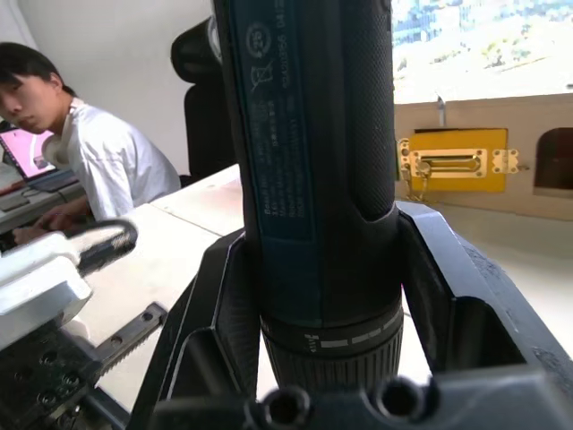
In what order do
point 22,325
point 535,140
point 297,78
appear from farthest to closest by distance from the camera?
point 535,140 > point 22,325 > point 297,78

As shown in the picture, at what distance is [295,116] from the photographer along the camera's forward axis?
6.3cm

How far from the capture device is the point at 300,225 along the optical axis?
6.9 cm

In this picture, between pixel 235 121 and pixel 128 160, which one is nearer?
pixel 235 121

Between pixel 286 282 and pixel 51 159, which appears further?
pixel 51 159

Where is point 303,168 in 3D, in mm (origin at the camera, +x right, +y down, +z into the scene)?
(3, -8, 65)

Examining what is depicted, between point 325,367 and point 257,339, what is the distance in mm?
17

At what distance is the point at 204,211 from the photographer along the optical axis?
521mm

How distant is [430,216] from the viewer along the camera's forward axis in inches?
3.03

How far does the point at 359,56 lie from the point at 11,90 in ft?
3.699

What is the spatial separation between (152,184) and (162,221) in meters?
0.490

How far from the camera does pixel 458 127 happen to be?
1.203 feet

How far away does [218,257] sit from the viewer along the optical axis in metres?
0.077

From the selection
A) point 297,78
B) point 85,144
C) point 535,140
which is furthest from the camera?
point 85,144

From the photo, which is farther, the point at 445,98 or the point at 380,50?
the point at 445,98

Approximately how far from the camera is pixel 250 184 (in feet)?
0.237

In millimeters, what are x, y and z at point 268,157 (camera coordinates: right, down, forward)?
(-4, -11, 67)

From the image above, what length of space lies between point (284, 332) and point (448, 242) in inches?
1.65

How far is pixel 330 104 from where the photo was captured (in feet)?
0.204

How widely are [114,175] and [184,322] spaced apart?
3.091 feet

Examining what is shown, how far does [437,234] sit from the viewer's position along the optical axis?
0.070m

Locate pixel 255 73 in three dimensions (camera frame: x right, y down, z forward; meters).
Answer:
(-0.006, -0.025, 0.063)

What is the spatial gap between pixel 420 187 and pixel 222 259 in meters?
0.387
